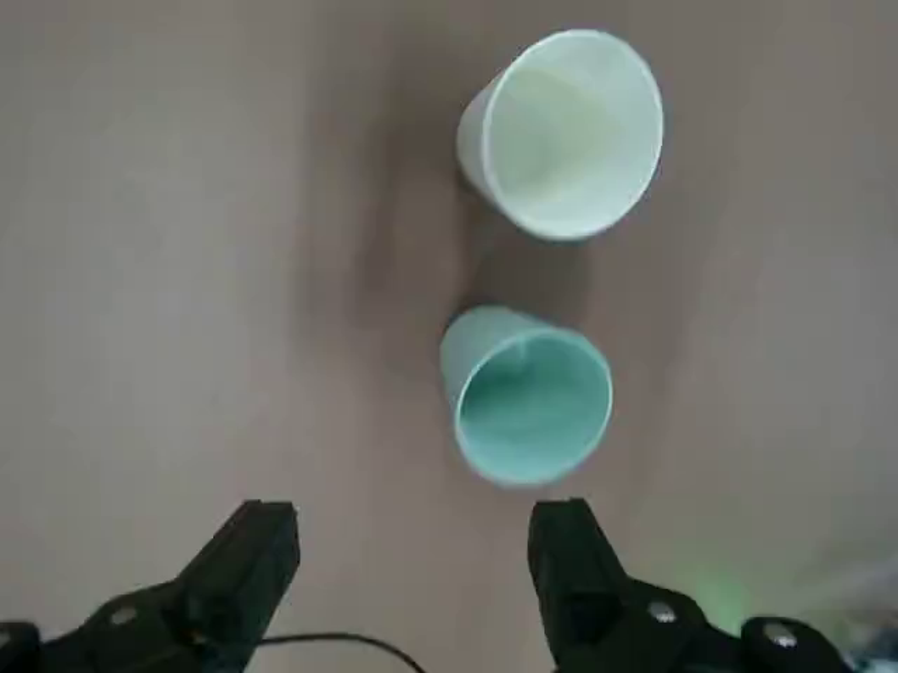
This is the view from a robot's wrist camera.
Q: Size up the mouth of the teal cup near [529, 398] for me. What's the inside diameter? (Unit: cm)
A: 7.0 centimetres
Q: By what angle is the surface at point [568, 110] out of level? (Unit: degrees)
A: 88 degrees
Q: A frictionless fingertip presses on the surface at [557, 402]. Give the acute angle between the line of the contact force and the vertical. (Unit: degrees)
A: 85 degrees
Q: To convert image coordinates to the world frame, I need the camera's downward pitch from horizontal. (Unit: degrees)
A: 67 degrees
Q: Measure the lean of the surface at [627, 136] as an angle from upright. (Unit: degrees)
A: 7 degrees
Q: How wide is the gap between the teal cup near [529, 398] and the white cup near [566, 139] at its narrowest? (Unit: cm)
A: 3.7 centimetres
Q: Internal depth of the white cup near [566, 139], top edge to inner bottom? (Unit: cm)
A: 8.4 centimetres
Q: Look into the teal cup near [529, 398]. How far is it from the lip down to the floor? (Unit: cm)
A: 8.2 centimetres
